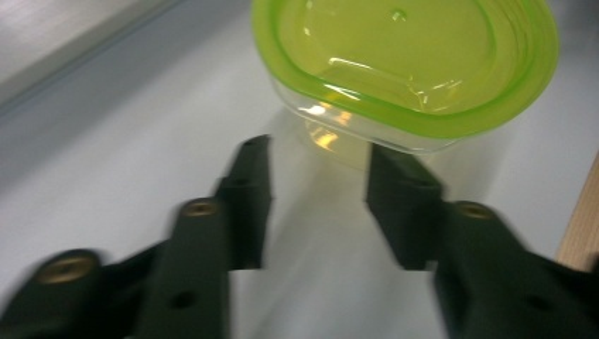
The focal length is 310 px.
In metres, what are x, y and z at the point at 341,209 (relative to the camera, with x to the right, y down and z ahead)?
(0.019, 0.018, 0.139)

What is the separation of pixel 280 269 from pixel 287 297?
0.011 m

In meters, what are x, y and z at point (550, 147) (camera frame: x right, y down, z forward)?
(0.131, -0.011, 0.158)

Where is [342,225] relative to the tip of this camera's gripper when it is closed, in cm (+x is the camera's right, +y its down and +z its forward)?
(0.9, 1.8, 2.3)

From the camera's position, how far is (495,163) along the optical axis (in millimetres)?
152

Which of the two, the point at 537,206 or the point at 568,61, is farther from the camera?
the point at 568,61

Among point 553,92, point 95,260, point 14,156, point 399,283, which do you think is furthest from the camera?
point 553,92

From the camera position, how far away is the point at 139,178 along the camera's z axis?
0.466 feet

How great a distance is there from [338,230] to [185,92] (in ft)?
0.358

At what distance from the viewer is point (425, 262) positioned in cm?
8.3

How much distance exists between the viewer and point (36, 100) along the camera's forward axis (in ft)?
0.522

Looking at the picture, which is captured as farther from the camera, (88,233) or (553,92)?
(553,92)

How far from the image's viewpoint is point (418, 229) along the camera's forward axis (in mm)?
81

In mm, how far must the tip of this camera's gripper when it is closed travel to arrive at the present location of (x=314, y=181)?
32

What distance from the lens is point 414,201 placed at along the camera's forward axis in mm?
79

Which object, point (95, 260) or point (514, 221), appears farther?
point (514, 221)

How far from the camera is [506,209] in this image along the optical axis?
0.141 m

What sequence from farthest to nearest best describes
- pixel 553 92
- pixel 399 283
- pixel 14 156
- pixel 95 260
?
pixel 553 92 > pixel 14 156 > pixel 399 283 > pixel 95 260

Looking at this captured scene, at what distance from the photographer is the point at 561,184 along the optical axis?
14.9 centimetres

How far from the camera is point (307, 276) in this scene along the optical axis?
0.125 m

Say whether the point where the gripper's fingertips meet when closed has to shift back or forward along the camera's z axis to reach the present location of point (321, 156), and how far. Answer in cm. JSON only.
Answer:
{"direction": "forward", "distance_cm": 3.8}

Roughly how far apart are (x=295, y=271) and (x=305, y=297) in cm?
1.1

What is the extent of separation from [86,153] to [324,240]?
0.397 feet

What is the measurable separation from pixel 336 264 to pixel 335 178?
40mm

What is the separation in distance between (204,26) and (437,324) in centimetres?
20.0

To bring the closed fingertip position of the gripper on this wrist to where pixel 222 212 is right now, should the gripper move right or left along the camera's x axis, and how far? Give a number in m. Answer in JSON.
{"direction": "left", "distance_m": 0.030}

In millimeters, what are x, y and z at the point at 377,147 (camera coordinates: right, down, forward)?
(27, -7, 104)
